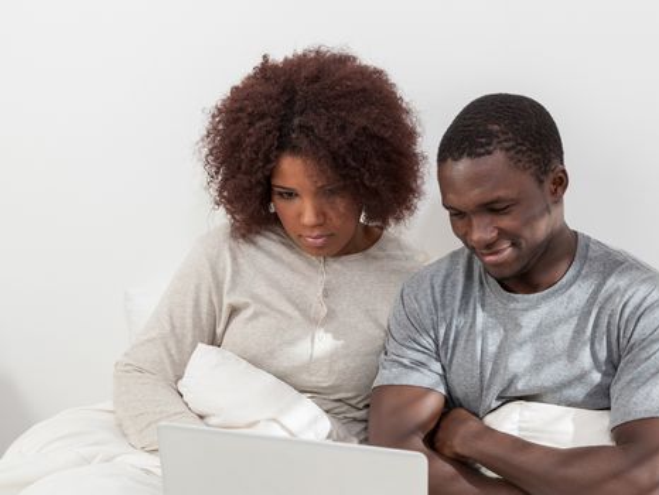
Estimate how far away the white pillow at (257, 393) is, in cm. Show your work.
Edges: (193, 351), (357, 441)
Actual span ≈ 25.6 cm
Span in pixels = √((357 − 193)² + (441 − 351)²) = 187 px
Focal length ≈ 1740 px
Depth = focal length × actual span / span in pixels = 1740 × 25.6 / 187 = 238.2 cm
